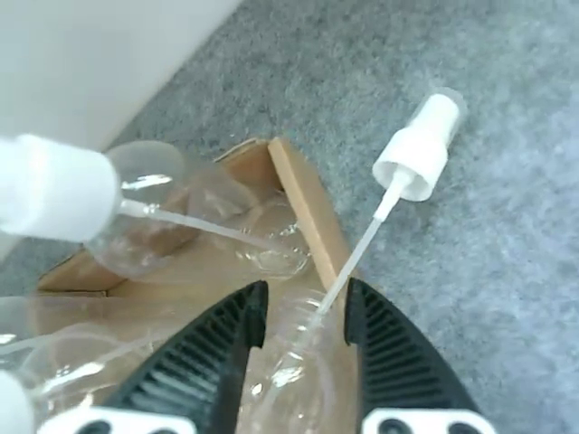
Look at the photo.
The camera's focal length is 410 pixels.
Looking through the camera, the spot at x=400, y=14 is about 0.19 meters away.
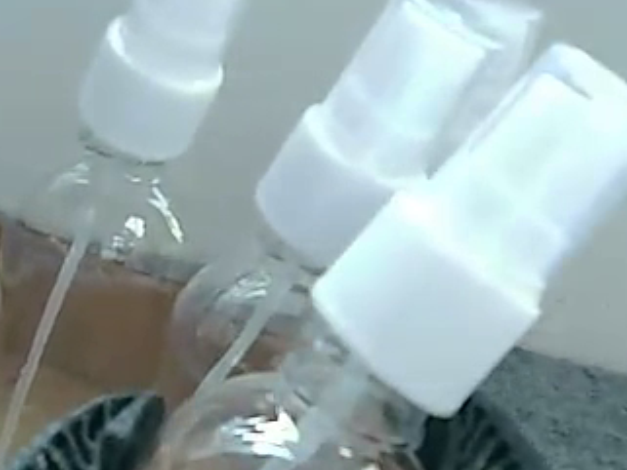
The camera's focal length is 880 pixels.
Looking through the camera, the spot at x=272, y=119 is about 0.32 meters away.
